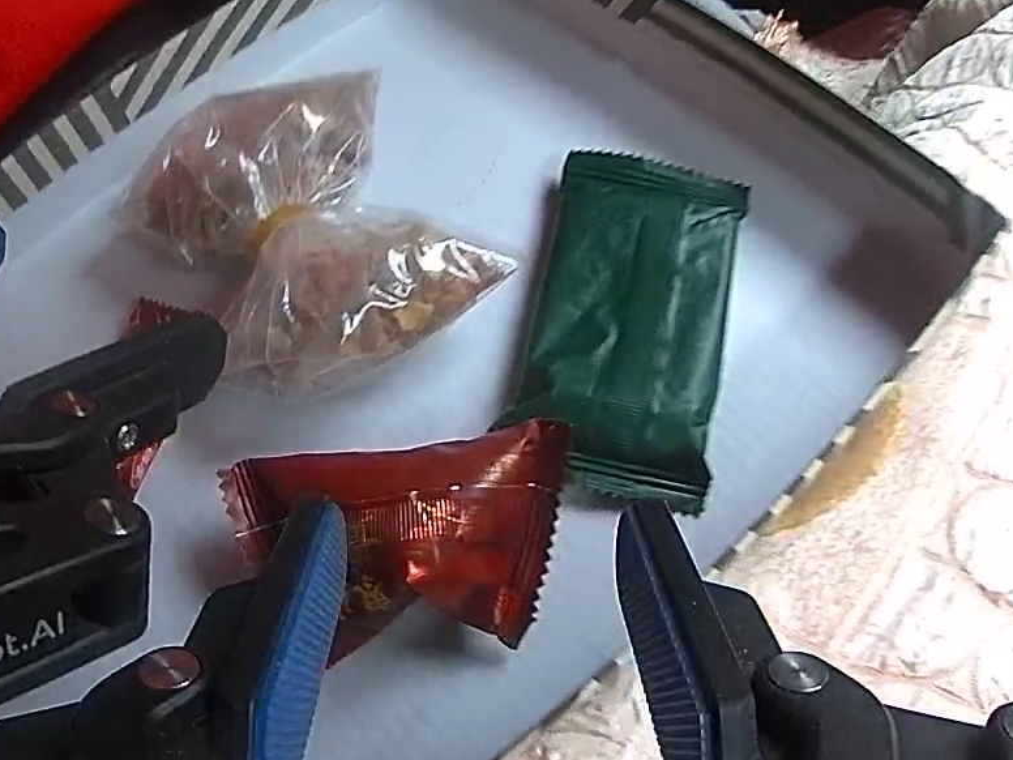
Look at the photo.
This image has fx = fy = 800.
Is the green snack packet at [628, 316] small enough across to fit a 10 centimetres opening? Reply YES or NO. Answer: YES
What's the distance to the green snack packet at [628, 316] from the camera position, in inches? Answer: About 7.6 inches
